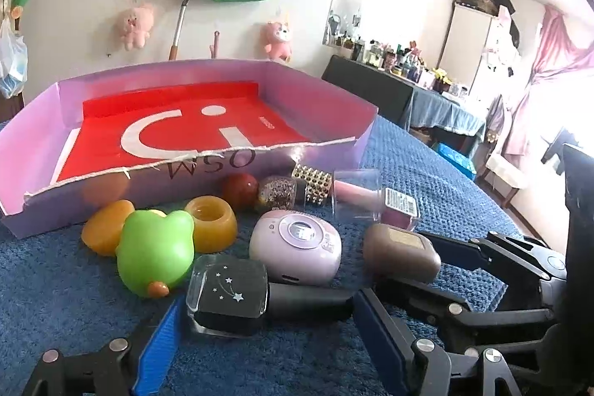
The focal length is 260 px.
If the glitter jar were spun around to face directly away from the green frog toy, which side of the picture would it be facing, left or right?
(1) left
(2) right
2
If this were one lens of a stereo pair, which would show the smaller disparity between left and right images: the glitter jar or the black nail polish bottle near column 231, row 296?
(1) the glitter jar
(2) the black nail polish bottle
1
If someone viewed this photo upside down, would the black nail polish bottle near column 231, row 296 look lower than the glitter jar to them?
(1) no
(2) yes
1
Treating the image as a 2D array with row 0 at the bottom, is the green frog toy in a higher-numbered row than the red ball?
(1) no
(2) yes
1
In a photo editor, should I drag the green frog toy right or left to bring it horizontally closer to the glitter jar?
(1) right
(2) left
1
